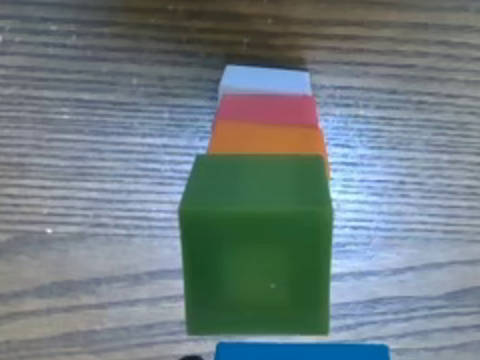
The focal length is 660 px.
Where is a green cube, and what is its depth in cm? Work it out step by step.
Location: (257, 197)
Endpoints: (183, 244), (331, 244)
Span in pixels = 331 - 183 = 148 px
Real span ≈ 2.6 cm
Distance from the camera = focal length · real span / span in pixels = 660 · 2.6 / 148 = 11.6 cm
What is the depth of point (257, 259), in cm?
11.5
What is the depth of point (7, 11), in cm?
19.5
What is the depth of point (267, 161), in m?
0.13
